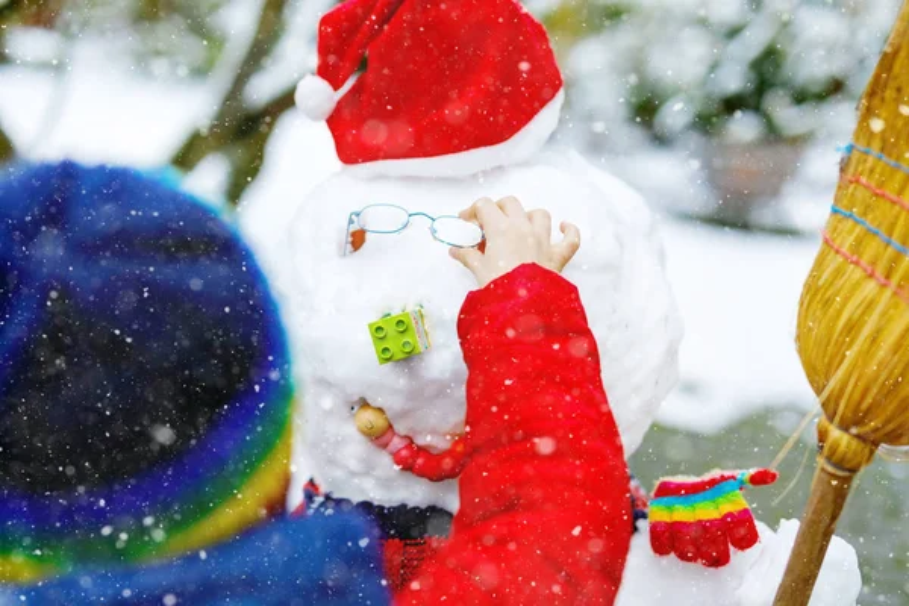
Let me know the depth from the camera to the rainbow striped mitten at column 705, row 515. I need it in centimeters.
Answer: 101.7 centimeters
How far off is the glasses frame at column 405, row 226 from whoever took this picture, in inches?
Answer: 40.9 inches
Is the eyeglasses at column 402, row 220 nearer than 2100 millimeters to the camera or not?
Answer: yes
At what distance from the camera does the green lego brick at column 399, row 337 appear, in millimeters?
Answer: 1002 millimeters
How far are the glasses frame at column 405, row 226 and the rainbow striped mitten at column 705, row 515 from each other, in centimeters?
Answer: 31.2 centimeters
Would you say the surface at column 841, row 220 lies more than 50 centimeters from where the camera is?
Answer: yes
